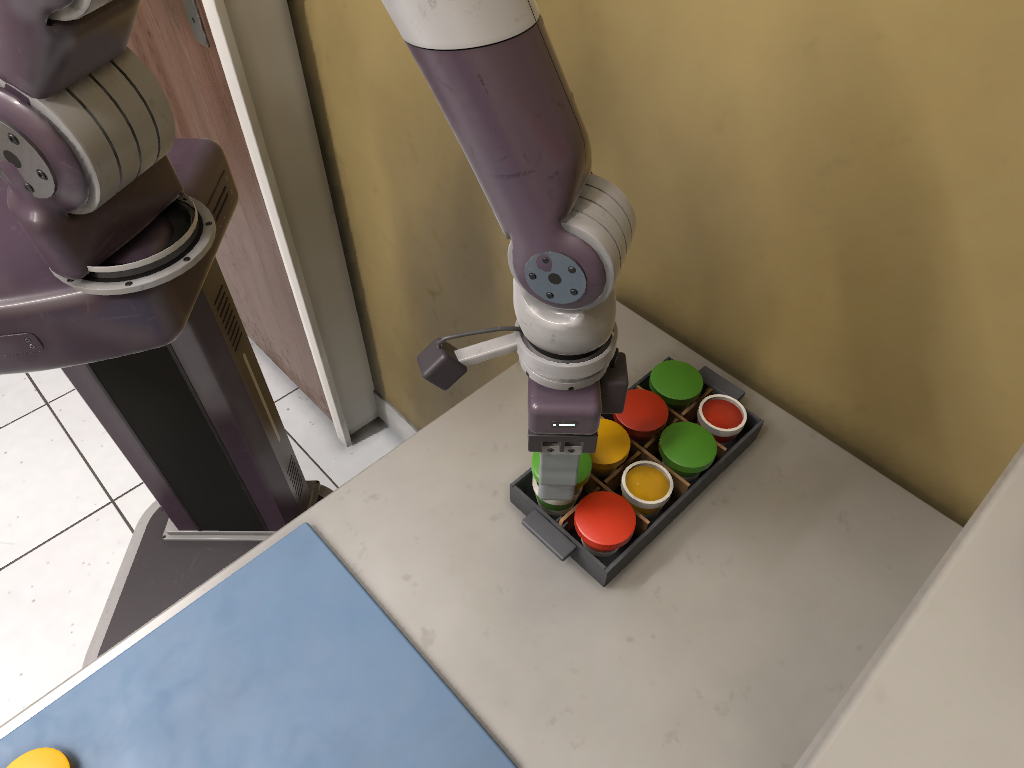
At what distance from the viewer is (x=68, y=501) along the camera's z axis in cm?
161.9

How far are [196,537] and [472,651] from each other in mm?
908

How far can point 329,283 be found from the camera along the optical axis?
1.409 m

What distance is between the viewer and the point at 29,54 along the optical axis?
1.334 ft

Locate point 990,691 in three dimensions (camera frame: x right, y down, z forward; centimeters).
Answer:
(11.2, 7.2, 16.5)

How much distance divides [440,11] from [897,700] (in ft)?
1.005

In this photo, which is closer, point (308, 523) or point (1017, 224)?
point (1017, 224)

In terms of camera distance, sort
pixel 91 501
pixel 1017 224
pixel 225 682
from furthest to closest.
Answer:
pixel 91 501 → pixel 225 682 → pixel 1017 224

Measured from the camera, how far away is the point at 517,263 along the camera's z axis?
40.5cm

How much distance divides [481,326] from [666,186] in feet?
1.627

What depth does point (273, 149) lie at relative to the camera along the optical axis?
115.4cm

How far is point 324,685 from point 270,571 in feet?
0.364

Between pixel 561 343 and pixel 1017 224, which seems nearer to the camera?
pixel 561 343

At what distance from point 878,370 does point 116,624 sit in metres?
1.212

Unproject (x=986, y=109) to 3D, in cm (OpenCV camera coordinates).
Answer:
(30.9, -17.8, 45.7)

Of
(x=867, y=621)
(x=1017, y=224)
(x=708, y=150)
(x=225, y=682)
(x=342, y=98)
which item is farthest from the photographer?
(x=342, y=98)

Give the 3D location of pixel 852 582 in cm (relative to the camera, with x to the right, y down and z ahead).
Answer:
(28.9, 16.8, 59.6)

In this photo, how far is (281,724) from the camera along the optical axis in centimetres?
51.4

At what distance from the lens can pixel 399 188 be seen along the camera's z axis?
1.090 metres

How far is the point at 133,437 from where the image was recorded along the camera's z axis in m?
1.058

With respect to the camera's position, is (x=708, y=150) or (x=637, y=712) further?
(x=708, y=150)

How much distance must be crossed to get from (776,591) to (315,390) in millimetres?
1338

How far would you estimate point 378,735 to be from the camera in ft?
1.672
